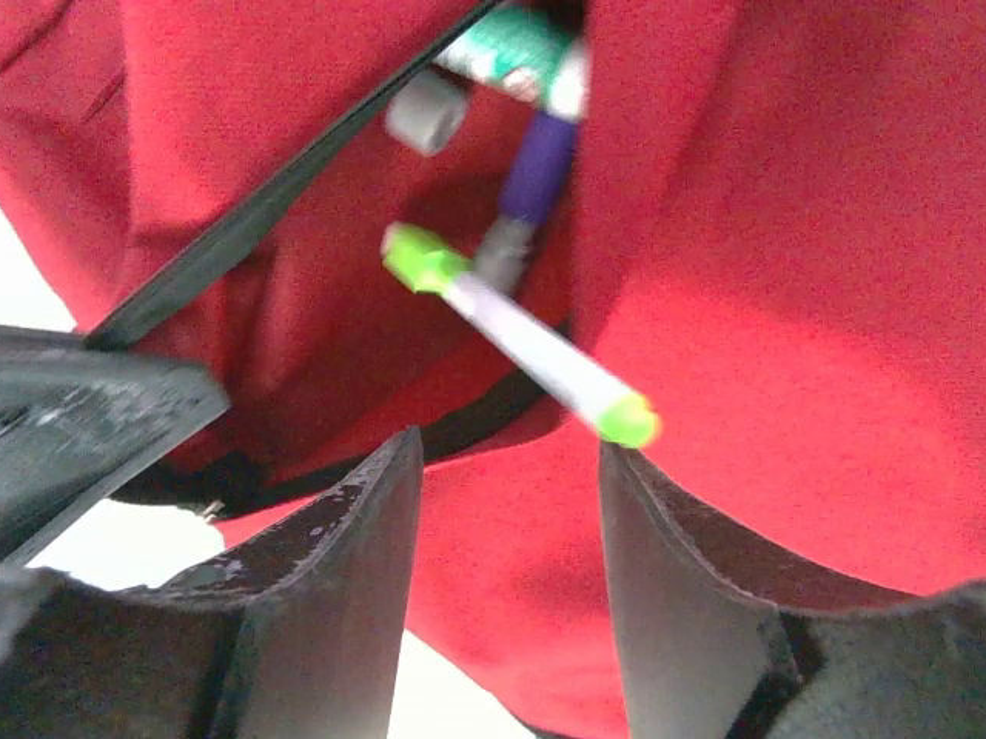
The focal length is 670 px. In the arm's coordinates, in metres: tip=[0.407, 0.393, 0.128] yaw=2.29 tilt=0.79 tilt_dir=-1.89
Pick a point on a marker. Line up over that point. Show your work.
Marker: pixel (421, 260)
Spot straight below the gripper: (528, 432)
Gap right in the picture ≈ -0.035 m
Gap up in the picture ≈ 0.039 m
Picture right, in the arm's axes = (cos(yaw), sin(yaw)) = (cos(2.29), sin(2.29)) = (-0.659, 0.752)
Picture up, in the arm's axes = (-sin(yaw), cos(yaw)) = (-0.752, -0.659)
Move = gap right × picture right + gap up × picture up = -0.035 × (-0.659, 0.752) + 0.039 × (-0.752, -0.659) = (-0.006, -0.052) m
Goal = tip + move = (0.407, 0.393) + (-0.006, -0.052) = (0.401, 0.341) m
Length of the move = √((-0.006)² + (-0.052)²) = 0.052 m
Lined up already (within 0.02 m)? 0.052 ≥ 0.02, so no
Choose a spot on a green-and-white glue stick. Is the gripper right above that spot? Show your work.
Green-and-white glue stick: pixel (516, 54)
Spot straight below the gripper: (528, 432)
Gap right in the picture ≈ -0.011 m
Gap up in the picture ≈ 0.086 m
Picture right, in the arm's axes = (cos(yaw), sin(yaw)) = (cos(2.29), sin(2.29)) = (-0.659, 0.752)
Picture up, in the arm's axes = (-sin(yaw), cos(yaw)) = (-0.752, -0.659)
Move = gap right × picture right + gap up × picture up = -0.011 × (-0.659, 0.752) + 0.086 × (-0.752, -0.659) = (-0.057, -0.065) m
Goal = tip + move = (0.407, 0.393) + (-0.057, -0.065) = (0.350, 0.328) m
Length of the move = √((-0.057)² + (-0.065)²) = 0.086 m
Lined up (within 0.02 m)? 0.086 ≥ 0.02, so no
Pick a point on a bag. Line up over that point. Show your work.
Bag: pixel (852, 234)
Spot straight below the gripper: (528, 432)
Gap right in the picture ≈ 0.064 m
Gap up in the picture ≈ 0.046 m
Picture right, in the arm's axes = (cos(yaw), sin(yaw)) = (cos(2.29), sin(2.29)) = (-0.659, 0.752)
Picture up, in the arm's axes = (-sin(yaw), cos(yaw)) = (-0.752, -0.659)
Move = gap right × picture right + gap up × picture up = 0.064 × (-0.659, 0.752) + 0.046 × (-0.752, -0.659) = (-0.077, 0.018) m
Goal = tip + move = (0.407, 0.393) + (-0.077, 0.018) = (0.330, 0.411) m
Length of the move = √((-0.077)² + 0.018²) = 0.079 m
Lined up already (within 0.02 m)? 0.079 ≥ 0.02, so no
